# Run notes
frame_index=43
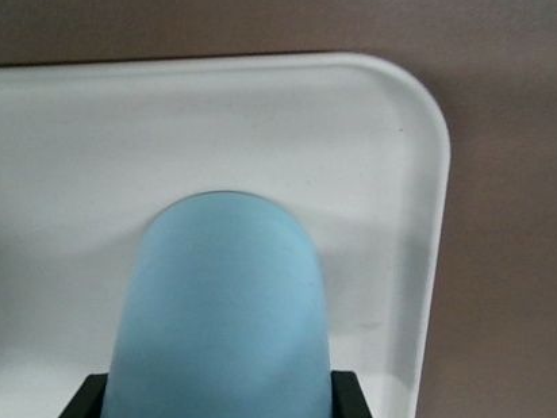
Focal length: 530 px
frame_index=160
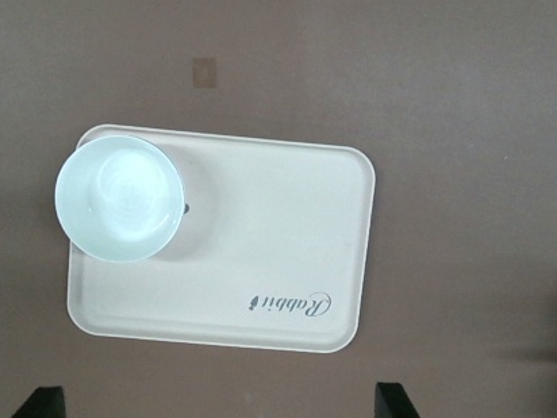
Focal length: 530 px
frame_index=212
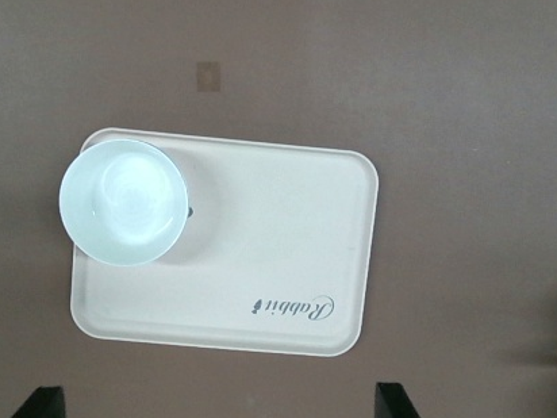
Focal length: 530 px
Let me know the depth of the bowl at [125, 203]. 519 mm
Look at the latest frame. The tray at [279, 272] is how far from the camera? 561 mm
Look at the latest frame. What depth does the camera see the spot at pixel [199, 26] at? 523 mm
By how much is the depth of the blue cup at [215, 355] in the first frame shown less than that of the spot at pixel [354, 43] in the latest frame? 415 mm
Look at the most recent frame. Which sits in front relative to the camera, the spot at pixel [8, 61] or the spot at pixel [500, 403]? The spot at pixel [8, 61]
